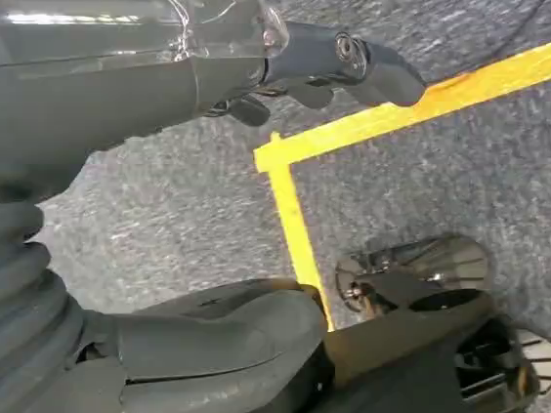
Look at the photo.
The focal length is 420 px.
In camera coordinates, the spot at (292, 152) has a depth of 68.7cm.
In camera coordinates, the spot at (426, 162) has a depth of 57.6cm.
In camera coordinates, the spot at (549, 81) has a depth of 48.8cm.
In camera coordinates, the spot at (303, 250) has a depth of 69.1cm.
